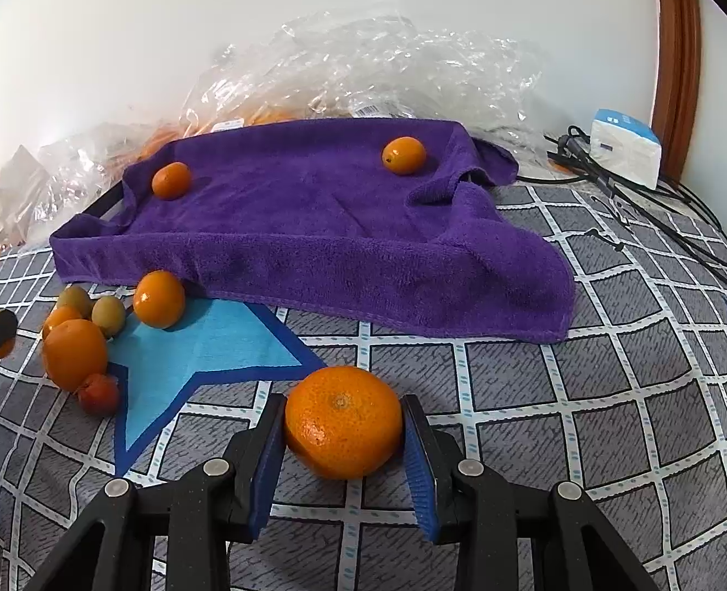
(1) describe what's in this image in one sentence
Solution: A two-jaw gripper holds an orange citrus fruit over a dark grid-patterned cloth, with a purple towel, more fruit and clear plastic bags behind it.
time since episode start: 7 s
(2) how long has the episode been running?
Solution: It has been running for 7 s.
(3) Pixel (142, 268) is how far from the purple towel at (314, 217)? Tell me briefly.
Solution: It's about 116 mm.
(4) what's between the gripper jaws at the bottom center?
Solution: an orange citrus fruit
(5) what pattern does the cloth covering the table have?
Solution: It has a grid of light crossing lines on dark grey.
